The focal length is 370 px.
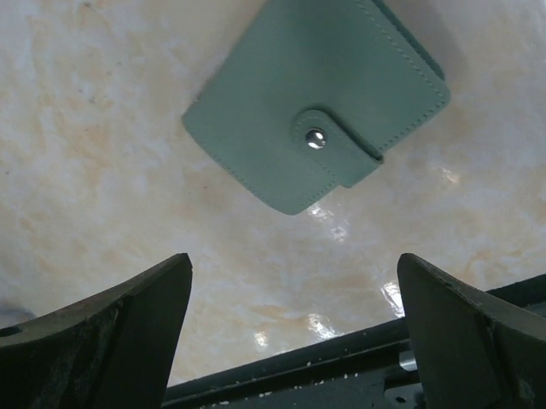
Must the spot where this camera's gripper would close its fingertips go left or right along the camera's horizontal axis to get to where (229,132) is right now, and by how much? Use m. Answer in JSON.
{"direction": "left", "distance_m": 0.030}

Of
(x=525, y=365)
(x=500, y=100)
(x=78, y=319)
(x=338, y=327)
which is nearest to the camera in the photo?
(x=525, y=365)

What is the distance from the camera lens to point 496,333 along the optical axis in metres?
0.071

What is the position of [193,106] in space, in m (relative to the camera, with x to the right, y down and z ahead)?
(-0.039, -0.049, 0.186)

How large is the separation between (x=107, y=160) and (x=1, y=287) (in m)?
0.263

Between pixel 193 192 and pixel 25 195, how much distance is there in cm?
15.4

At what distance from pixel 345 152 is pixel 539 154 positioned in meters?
0.084

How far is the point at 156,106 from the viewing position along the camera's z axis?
208 millimetres

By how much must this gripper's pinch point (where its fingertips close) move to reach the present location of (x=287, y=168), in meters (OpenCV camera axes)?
(-0.001, -0.039, 0.035)

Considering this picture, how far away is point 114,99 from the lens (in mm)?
215

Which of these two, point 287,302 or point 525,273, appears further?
point 287,302

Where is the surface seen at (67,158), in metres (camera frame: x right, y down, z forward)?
(-0.136, -0.030, 0.257)

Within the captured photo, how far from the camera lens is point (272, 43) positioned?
15.1 centimetres

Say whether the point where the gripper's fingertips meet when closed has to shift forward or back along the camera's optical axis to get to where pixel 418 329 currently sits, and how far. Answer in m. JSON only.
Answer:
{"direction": "back", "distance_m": 0.030}

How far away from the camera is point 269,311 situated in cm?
27.3

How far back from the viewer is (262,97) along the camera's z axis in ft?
0.547

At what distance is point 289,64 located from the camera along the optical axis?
15.4cm

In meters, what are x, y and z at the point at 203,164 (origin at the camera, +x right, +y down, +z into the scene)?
(-0.040, -0.024, 0.219)

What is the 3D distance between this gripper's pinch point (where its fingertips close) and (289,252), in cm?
8.5

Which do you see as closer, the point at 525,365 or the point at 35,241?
the point at 525,365

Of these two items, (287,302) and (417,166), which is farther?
(287,302)

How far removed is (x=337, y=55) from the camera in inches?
5.69

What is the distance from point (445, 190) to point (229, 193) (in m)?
0.121

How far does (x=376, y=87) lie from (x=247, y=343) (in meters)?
0.237

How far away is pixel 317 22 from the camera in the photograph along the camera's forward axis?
140 millimetres

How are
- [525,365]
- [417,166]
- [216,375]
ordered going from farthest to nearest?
[216,375] → [417,166] → [525,365]

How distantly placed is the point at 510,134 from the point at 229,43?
5.19 inches
